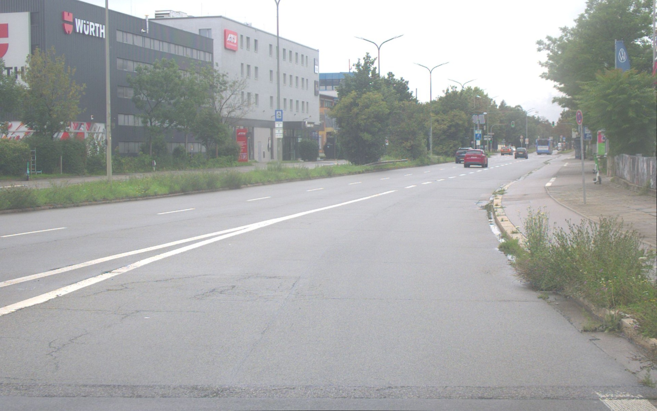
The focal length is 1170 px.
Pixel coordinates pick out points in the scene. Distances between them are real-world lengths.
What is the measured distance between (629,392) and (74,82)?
7101 centimetres

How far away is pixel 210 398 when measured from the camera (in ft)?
25.5

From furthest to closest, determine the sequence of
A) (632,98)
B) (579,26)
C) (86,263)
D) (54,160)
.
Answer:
(579,26)
(54,160)
(632,98)
(86,263)

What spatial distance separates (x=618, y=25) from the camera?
68557 mm

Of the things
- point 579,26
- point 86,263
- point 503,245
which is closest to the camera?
point 86,263

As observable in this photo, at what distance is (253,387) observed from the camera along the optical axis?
804cm

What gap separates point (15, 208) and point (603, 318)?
72.6 ft

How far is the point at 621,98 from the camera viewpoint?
45.8m

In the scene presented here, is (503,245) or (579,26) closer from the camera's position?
(503,245)

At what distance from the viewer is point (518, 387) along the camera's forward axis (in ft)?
27.0

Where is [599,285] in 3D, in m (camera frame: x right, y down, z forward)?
(2.97, 0.90, 12.72)

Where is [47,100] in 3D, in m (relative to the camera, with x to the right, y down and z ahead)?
(-17.83, -6.40, 75.04)

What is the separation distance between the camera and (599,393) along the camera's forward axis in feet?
26.5

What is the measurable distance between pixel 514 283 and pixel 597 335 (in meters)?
4.50

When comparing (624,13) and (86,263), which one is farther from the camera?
(624,13)

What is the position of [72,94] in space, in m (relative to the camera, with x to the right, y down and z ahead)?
(-16.48, -6.92, 76.03)

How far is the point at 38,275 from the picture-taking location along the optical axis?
1560 cm

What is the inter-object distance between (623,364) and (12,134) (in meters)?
64.5

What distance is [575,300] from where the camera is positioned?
44.8 feet

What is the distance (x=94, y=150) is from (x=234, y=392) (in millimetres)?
70420

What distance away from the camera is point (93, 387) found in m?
8.08

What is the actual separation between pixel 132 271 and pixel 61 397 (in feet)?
27.3

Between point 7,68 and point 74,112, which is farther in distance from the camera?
point 74,112
